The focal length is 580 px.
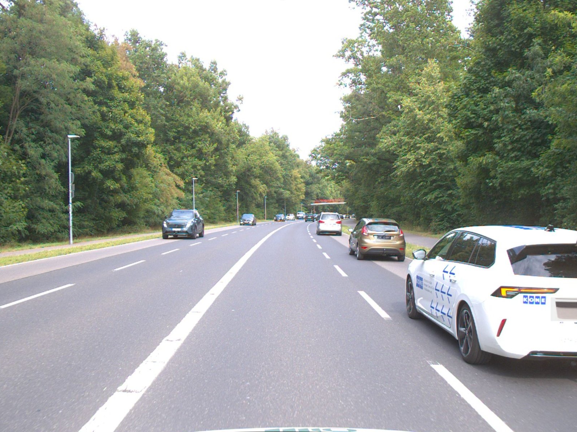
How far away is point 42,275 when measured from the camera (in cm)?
1387

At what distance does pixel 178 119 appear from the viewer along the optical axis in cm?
7086

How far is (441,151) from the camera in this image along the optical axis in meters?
40.2

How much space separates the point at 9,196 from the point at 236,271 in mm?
16600

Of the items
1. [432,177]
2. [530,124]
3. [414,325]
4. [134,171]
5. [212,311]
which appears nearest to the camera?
[414,325]

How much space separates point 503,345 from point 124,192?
45.1 m

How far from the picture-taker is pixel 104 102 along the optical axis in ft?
124

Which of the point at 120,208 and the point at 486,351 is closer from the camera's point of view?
the point at 486,351

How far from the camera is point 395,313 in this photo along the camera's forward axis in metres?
9.46

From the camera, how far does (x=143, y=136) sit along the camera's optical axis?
130 feet

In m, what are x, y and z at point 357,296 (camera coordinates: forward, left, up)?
(11.31, -1.33, -1.49)

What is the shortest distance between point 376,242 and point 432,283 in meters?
11.7

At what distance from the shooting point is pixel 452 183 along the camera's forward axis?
41.8 m

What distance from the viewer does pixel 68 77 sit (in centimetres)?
3015

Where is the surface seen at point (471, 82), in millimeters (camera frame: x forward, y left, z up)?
(27690, -8678, 6047)

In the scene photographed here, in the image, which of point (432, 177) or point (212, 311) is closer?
point (212, 311)

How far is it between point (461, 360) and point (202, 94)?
6968 centimetres

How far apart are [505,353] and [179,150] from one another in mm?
69713

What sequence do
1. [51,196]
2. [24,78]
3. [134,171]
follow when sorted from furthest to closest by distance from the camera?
[134,171] > [51,196] > [24,78]

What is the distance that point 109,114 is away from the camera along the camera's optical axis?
124 feet

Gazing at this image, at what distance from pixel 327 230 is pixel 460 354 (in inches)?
1439

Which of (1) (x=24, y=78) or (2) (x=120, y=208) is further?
(2) (x=120, y=208)

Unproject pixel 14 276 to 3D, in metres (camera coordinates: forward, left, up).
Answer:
(13.43, 6.37, -1.35)
